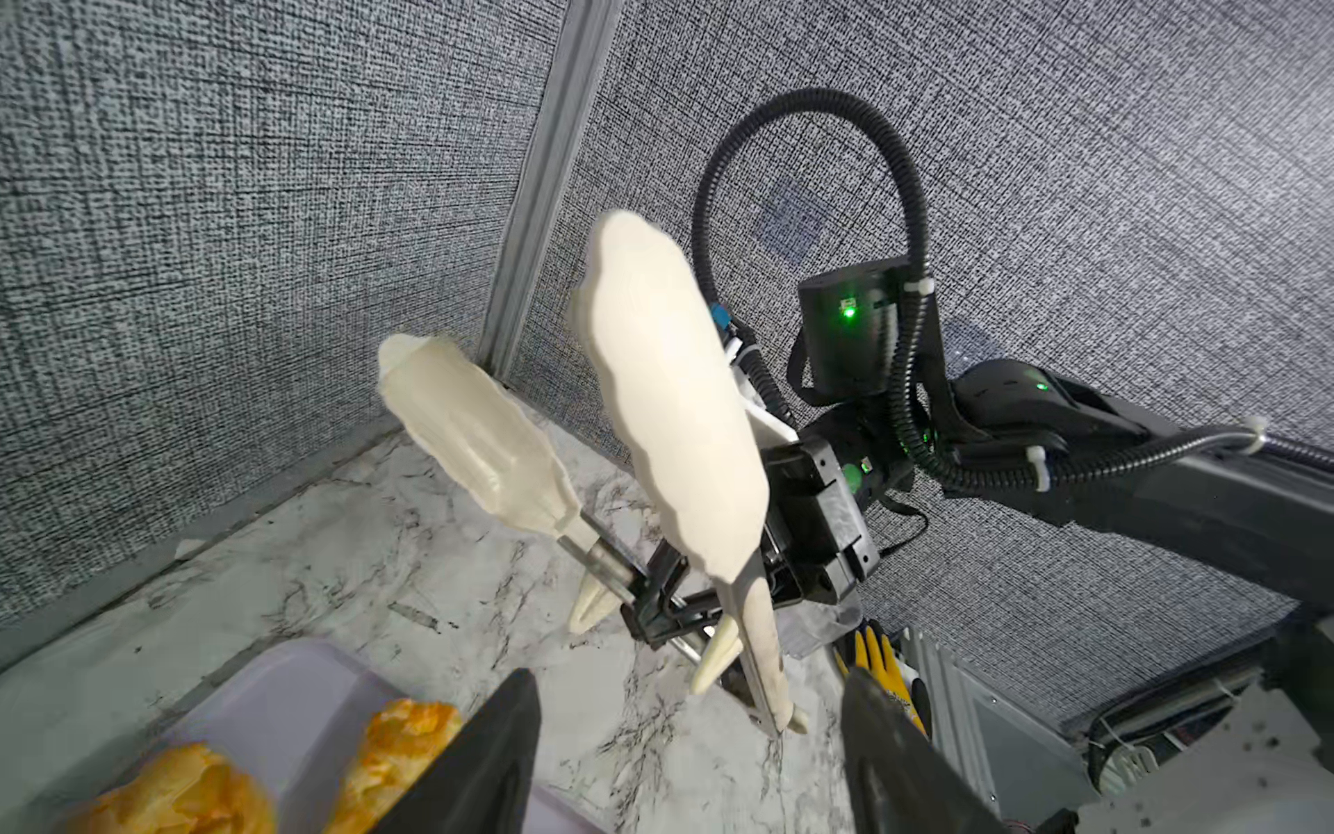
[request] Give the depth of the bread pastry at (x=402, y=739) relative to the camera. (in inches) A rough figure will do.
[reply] roughly 11 inches
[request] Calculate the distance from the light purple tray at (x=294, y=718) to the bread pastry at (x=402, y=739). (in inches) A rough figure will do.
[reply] roughly 3 inches
